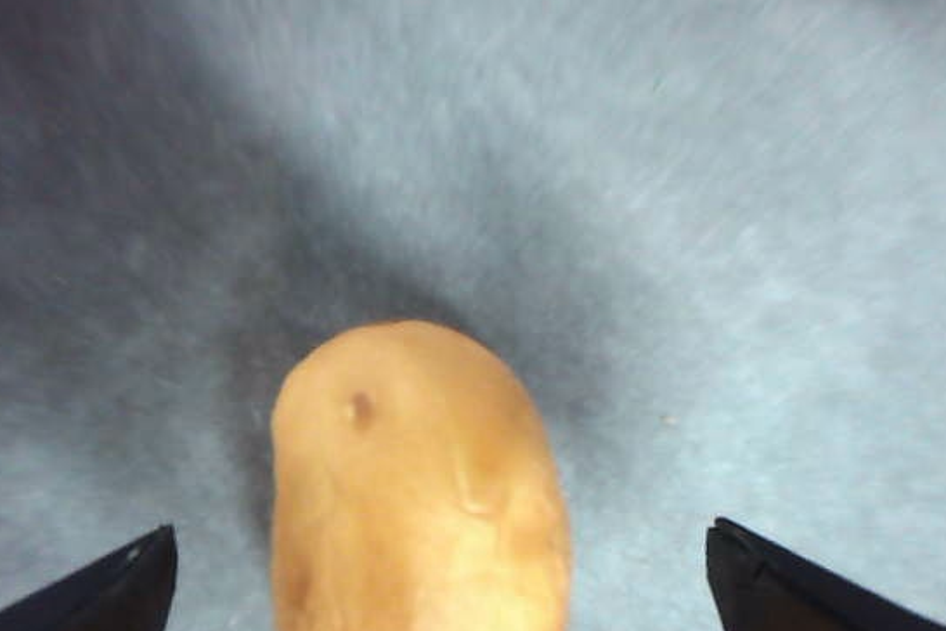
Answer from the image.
- Work out how far left or right the orange-brown potato at (418, 553) is from the claw. (Unit: centimetres)
- left 0.4 cm
- Estimate the vertical offset, in the gripper frame, from the end-effector axis to the orange-brown potato at (418, 553). (Unit: centimetres)
- down 0.1 cm
